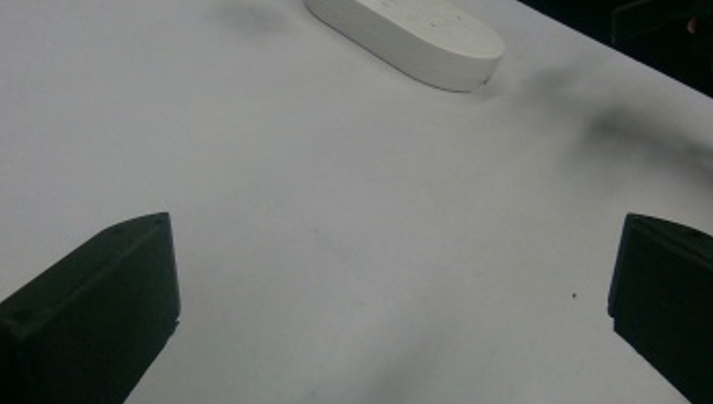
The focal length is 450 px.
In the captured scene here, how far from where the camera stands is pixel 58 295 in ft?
0.196

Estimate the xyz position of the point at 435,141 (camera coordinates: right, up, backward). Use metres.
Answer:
(0.050, 0.039, -0.284)

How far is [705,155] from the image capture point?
15.17 inches

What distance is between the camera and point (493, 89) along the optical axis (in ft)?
1.181

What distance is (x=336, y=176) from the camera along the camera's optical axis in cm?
23.5

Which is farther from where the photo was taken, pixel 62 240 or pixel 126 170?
pixel 126 170

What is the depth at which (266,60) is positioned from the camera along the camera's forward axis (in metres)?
0.296

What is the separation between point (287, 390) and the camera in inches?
5.98

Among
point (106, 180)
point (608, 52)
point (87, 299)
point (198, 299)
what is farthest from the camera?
point (608, 52)

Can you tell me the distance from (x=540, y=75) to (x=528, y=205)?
0.200m

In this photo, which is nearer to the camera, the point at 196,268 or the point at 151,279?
the point at 151,279

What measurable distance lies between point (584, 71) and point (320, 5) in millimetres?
276

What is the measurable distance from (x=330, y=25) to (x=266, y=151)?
0.173 m

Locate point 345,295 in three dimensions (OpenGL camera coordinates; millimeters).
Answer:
(-5, -39, -185)

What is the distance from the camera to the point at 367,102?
0.295 m

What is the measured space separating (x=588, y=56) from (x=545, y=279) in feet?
1.188

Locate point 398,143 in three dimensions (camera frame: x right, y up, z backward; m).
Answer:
(0.026, 0.036, -0.272)

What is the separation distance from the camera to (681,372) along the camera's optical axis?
0.074 m

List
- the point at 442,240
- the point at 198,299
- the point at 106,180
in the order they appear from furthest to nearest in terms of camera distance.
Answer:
the point at 442,240, the point at 106,180, the point at 198,299

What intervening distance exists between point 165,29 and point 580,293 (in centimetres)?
29.3

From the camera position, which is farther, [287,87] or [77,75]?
[287,87]

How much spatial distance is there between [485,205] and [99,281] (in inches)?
8.56

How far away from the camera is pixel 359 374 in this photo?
16.3cm
